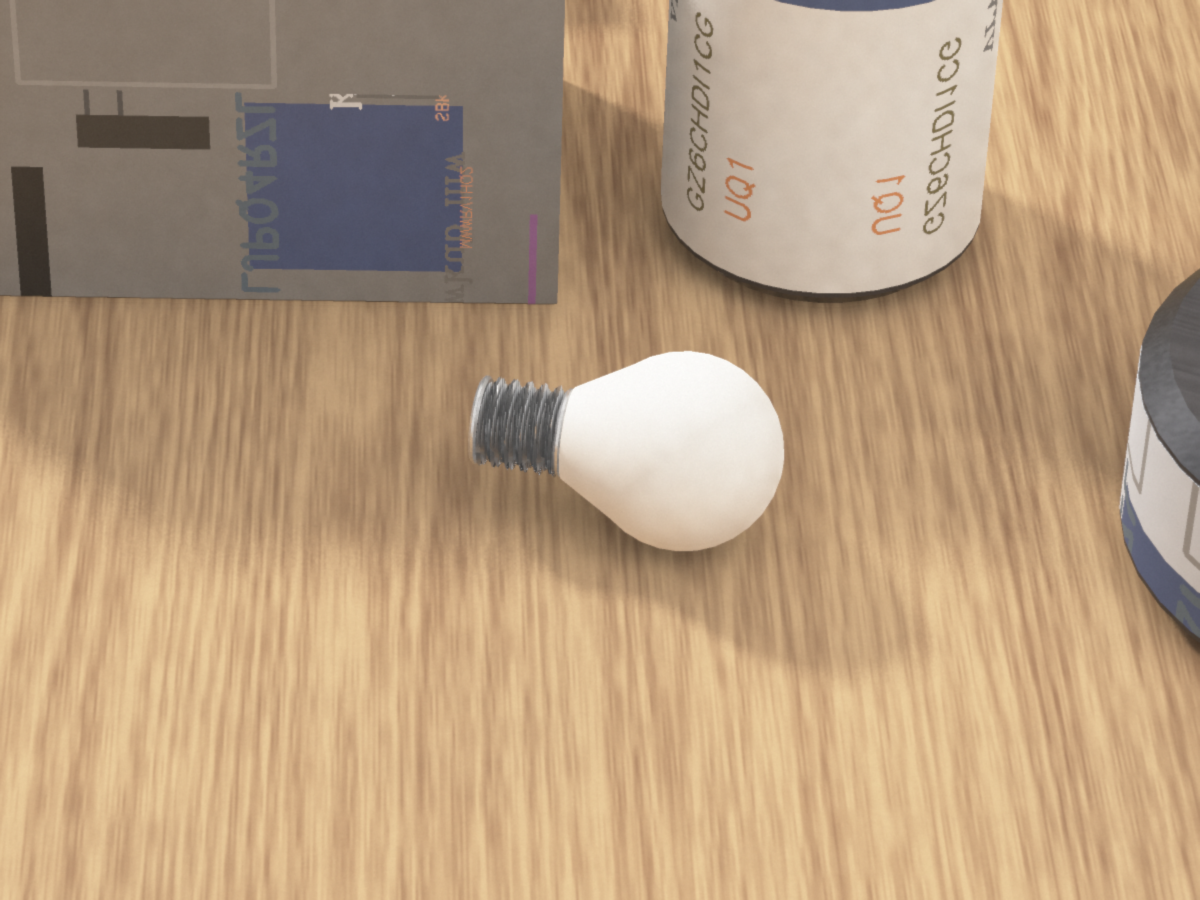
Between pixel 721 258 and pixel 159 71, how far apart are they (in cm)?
9.6

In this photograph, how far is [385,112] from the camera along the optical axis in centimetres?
63.7

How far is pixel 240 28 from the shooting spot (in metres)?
0.627

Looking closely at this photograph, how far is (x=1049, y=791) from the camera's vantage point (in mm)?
576

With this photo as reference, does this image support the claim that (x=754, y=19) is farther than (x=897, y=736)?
Yes

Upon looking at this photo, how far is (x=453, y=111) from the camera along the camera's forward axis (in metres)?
0.637

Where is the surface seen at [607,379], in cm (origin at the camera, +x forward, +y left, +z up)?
(60.7, -0.1, 1.0)

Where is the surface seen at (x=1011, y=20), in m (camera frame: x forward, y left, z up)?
(0.732, -0.074, 0.077)

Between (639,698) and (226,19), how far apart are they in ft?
0.411

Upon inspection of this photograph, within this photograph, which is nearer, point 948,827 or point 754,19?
point 948,827

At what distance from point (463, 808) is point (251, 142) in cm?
12.6

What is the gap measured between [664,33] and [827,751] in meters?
0.187

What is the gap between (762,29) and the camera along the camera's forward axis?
63.1 centimetres

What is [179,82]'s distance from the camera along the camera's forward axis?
63.3 cm

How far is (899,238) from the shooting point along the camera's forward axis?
2.146 feet

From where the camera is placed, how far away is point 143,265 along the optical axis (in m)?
0.655

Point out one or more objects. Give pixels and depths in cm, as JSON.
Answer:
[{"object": "bulb", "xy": [645, 445], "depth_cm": 59.6}]
